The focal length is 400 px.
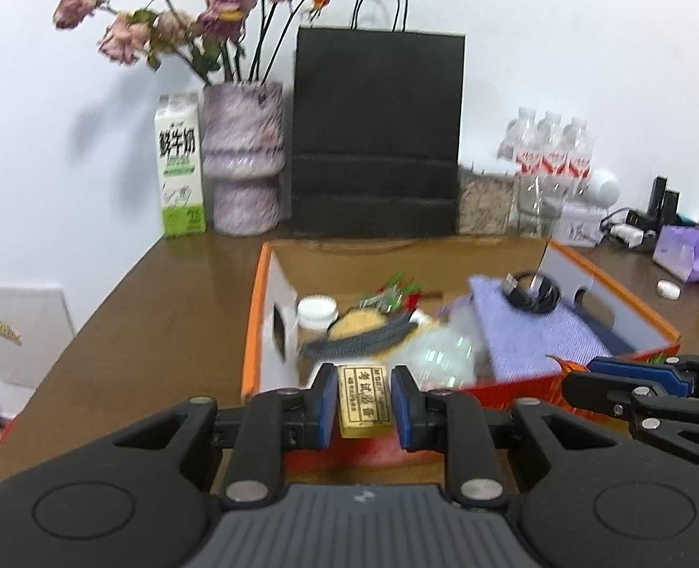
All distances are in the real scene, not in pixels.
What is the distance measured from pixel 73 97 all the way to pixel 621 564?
0.892 m

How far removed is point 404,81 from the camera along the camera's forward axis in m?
0.530

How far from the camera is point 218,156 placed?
0.554m

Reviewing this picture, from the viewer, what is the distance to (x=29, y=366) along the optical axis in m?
0.840

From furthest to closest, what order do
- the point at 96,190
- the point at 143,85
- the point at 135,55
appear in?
the point at 96,190
the point at 143,85
the point at 135,55

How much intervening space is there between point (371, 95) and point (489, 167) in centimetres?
21.5

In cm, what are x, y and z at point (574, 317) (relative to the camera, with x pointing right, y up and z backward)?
(19.6, -3.0, -31.1)

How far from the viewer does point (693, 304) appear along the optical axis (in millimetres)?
429

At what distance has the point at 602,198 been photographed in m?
0.665

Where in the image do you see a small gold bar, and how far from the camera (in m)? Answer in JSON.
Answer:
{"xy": [362, 400], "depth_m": 0.135}

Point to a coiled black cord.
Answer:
(533, 292)

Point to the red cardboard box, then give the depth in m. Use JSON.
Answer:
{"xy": [632, 316], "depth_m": 0.296}

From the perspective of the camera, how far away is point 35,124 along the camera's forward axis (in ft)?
1.945

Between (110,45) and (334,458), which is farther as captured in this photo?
(110,45)

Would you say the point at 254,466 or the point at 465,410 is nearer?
the point at 254,466

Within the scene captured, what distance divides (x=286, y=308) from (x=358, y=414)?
0.814 ft

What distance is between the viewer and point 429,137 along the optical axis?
56.4cm

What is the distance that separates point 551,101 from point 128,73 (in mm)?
799

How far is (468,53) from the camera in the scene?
0.603 metres

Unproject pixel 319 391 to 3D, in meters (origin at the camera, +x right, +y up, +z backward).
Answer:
(-0.008, -0.030, -0.107)
